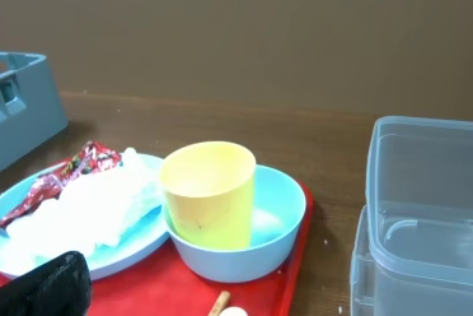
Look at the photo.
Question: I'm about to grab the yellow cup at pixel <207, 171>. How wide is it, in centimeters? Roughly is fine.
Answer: roughly 6 cm

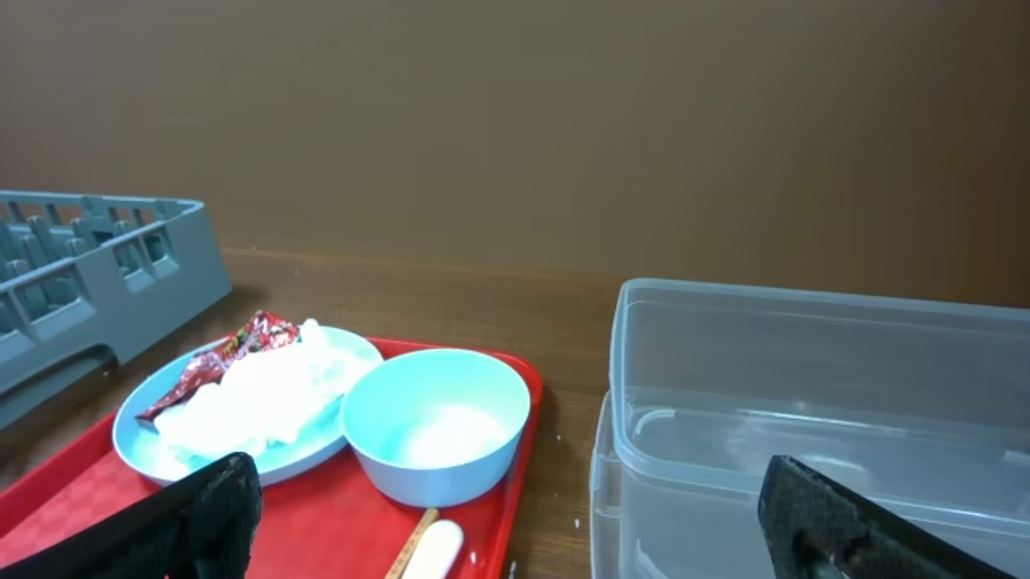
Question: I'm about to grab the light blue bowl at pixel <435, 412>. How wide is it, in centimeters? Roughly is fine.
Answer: roughly 11 cm

